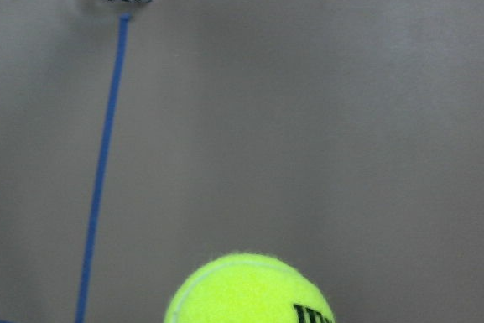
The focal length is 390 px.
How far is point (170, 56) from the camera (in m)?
0.418
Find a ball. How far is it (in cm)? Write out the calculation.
Position in the image: (246, 309)
Edges: (168, 309), (330, 309)
Apparent size = 330 − 168 = 162 px
Actual size ≈ 5.8 cm
Depth = focal length × actual size / apparent size = 390 × 5.8 / 162 = 14.0 cm
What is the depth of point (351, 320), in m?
0.337
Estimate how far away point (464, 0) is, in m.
0.347
